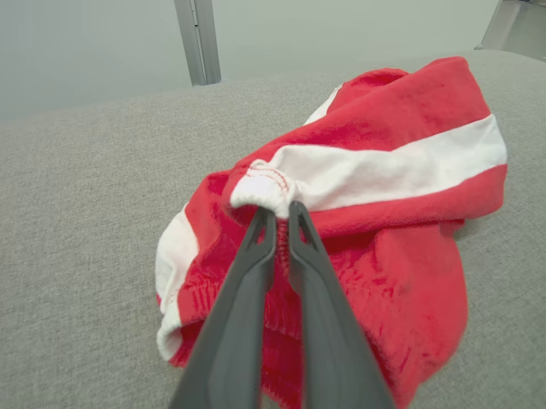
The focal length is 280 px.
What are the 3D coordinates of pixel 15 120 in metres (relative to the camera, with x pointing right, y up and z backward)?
(-0.300, 0.097, -0.307)

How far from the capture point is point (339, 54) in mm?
750

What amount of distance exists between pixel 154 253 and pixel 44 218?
92 mm

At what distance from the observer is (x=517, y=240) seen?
0.185 meters

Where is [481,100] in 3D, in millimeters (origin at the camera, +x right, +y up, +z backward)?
(149, 74, -192)

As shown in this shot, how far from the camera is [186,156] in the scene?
0.783 feet

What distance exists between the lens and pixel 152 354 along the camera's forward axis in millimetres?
137

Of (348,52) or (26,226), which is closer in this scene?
(26,226)

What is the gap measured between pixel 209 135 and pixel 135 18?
17.90 inches

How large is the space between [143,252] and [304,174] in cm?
11.8

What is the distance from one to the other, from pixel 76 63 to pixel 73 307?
1.927 ft

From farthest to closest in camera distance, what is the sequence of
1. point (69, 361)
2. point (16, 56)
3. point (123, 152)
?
point (16, 56), point (123, 152), point (69, 361)

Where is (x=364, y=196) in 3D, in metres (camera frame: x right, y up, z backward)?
(0.043, 0.004, -0.131)

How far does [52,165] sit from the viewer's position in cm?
23.4

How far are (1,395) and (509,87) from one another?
55.4 cm

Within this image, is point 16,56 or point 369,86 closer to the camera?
point 369,86

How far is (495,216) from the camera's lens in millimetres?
197

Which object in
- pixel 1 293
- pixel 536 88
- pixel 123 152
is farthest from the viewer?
pixel 536 88

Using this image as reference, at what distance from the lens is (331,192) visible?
0.395ft

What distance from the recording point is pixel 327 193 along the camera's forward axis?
0.392ft

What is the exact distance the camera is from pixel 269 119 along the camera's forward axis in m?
0.281

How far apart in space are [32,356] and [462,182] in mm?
249

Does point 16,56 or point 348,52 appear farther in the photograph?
point 348,52
